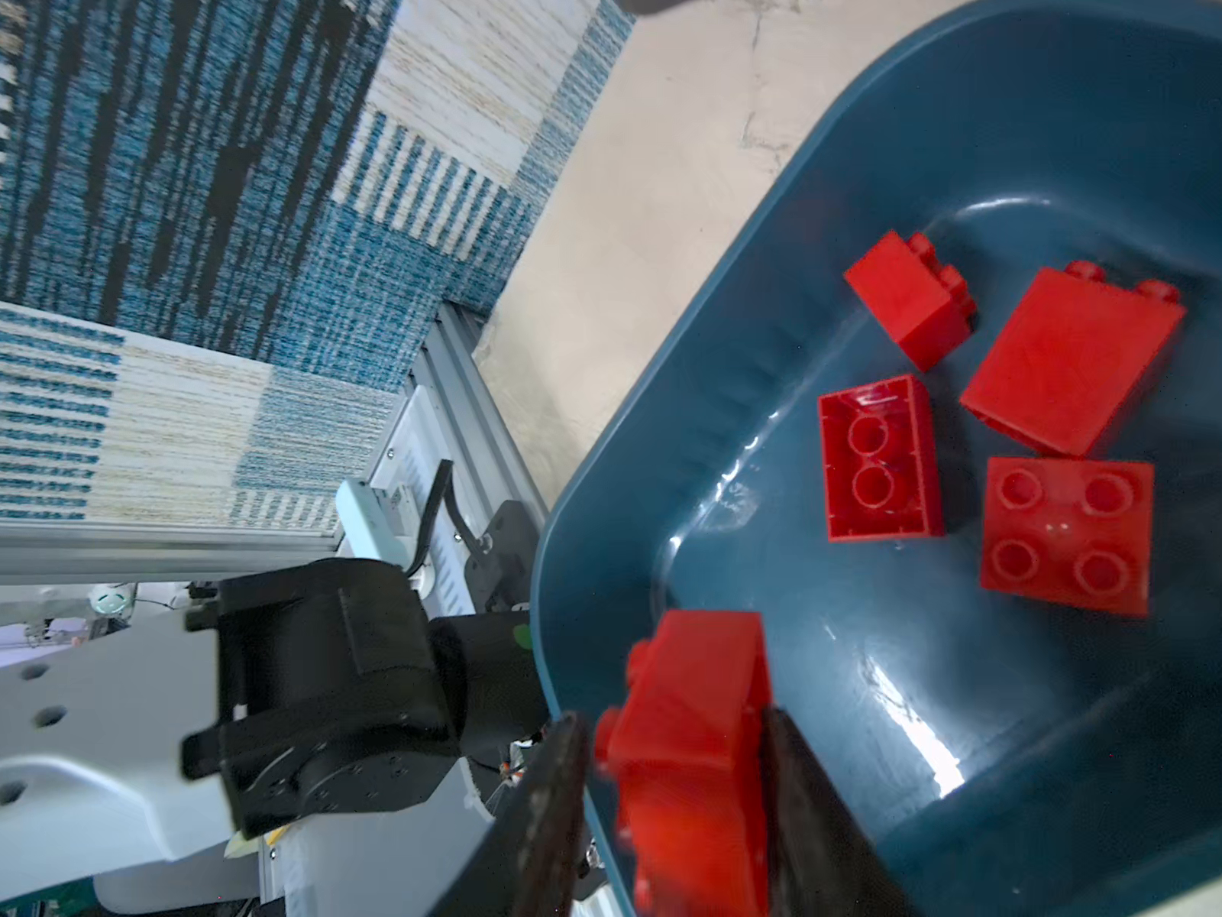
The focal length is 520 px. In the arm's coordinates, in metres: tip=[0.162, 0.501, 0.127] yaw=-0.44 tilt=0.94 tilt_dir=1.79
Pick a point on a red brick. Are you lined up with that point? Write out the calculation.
Red brick: at (695, 753)
Where the gripper would land if lowered straight down: (885, 673)
Offset right in the picture: about 0.015 m (measured parallel to the ground, though from here the point appears left of the landing spot)
Offset up in the picture: about 0.005 m (measured parallel to the ground, though from here the point appears below the landing spot)
Picture right, in the arm's axes = (cos(yaw), sin(yaw)) = (cos(-0.44), sin(-0.44)) = (0.905, -0.426)
Picture up, in the arm's axes = (-sin(yaw), cos(yaw)) = (0.426, 0.905)
Move = offset right * picture right + offset up * picture up = 0.015 * (0.905, -0.426) + 0.005 * (0.426, 0.905) = (0.016, -0.002) m
New position = tip + move = (0.162, 0.501) + (0.016, -0.002) = (0.178, 0.499) m
Length of the move = sqrt(0.016^2 + (-0.002)^2) = 0.016 m
Lined up (within 0.02 m)? 0.016 < 0.02, so yes
